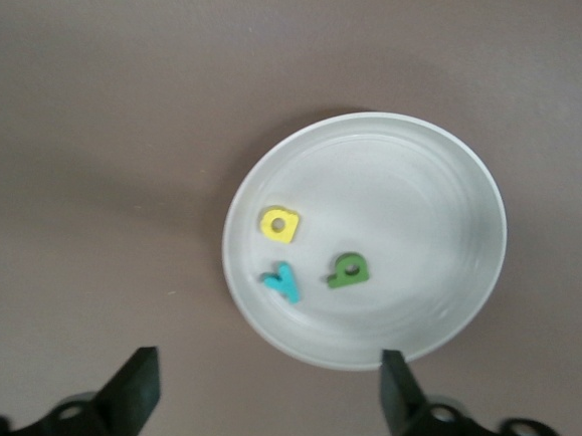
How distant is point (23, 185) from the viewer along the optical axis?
286 millimetres

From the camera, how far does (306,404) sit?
0.353 meters

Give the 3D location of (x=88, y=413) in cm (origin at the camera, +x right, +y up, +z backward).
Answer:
(-5.6, -5.5, -10.9)

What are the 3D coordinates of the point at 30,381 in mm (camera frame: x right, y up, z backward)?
(-233, -147, -350)

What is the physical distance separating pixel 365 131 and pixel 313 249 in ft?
0.311

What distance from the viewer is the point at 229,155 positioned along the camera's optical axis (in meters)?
0.275

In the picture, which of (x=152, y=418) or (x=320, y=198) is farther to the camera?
(x=152, y=418)

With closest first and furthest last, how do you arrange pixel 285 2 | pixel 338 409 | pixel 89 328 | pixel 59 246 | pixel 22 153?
pixel 285 2 → pixel 22 153 → pixel 59 246 → pixel 89 328 → pixel 338 409

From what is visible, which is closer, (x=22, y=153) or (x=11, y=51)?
(x=11, y=51)

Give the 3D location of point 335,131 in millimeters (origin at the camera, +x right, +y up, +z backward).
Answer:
(29, 56, -252)

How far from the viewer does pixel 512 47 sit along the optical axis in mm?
246

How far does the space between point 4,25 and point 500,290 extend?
39.8 cm

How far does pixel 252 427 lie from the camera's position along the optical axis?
365 millimetres

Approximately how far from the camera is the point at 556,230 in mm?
289

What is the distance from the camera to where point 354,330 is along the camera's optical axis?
314 mm

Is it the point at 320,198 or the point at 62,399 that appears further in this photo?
the point at 62,399

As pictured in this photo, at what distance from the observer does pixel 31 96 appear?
26.3cm

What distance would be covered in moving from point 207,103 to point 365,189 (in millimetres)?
123

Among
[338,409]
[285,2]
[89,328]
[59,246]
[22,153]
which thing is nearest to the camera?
[285,2]

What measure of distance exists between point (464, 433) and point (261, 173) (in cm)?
19.2

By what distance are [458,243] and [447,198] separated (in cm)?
3.7

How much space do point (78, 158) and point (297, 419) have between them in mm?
290

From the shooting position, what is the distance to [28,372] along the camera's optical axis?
0.347m
